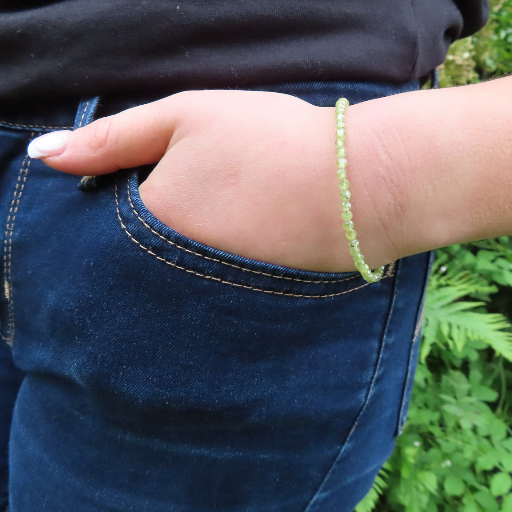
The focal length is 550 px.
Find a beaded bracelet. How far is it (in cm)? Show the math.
Pixel: (347, 196)
Opposite edges: (336, 102), (364, 279)
Size in the image = sqrt((364 - 336)^2 + (279 - 102)^2) = 179 px
Real size: about 6.4 cm
Distance from the camera = focal length * real size / size in the image = 550 * 6.4 / 179 = 19.7 cm
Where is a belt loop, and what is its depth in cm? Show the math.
Pixel: (81, 122)
Opposite edges: (86, 98), (87, 189)
Size in the image = sqrt((87 - 86)^2 + (189 - 98)^2) = 91 px
Real size: about 3.7 cm
Distance from the camera = focal length * real size / size in the image = 550 * 3.7 / 91 = 22.4 cm
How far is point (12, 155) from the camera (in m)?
0.241
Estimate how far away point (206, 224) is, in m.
0.199
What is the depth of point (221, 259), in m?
0.196
